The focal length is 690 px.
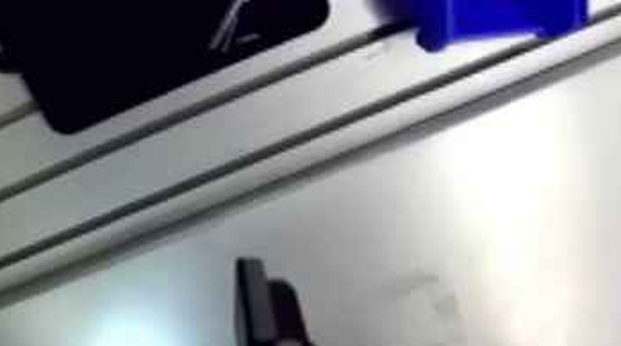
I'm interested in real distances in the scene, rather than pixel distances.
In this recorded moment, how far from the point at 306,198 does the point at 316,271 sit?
0.064 m

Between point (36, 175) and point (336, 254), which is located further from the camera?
point (336, 254)

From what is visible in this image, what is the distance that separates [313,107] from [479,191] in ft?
0.489

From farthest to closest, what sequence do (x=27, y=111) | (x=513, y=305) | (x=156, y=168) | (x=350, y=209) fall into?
(x=513, y=305)
(x=350, y=209)
(x=156, y=168)
(x=27, y=111)

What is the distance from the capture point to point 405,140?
494mm

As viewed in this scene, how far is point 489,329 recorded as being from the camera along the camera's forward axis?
1.906 ft

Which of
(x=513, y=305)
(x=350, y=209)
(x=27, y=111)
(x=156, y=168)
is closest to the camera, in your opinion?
(x=27, y=111)

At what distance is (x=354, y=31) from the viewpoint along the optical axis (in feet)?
1.506

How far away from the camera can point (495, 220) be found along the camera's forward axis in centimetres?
53.4

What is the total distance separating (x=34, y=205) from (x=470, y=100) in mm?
329

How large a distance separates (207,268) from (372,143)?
0.153 m

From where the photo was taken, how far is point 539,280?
0.569 m

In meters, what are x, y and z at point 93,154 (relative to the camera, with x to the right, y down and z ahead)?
(-0.152, -0.014, 0.465)

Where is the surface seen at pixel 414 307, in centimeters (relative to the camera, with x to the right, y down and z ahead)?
(8.8, 11.0, 55.5)

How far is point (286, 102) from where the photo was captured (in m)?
0.472

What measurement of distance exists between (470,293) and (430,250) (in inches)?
2.41

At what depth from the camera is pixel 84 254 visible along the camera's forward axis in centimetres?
49.2

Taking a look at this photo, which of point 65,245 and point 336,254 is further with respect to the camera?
point 336,254

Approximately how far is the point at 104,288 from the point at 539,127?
35.5 centimetres

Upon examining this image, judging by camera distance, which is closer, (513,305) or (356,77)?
(356,77)

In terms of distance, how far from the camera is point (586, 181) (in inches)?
21.12

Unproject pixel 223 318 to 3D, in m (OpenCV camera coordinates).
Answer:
(-0.067, 0.114, 0.527)

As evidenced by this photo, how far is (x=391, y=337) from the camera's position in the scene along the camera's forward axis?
0.564 metres
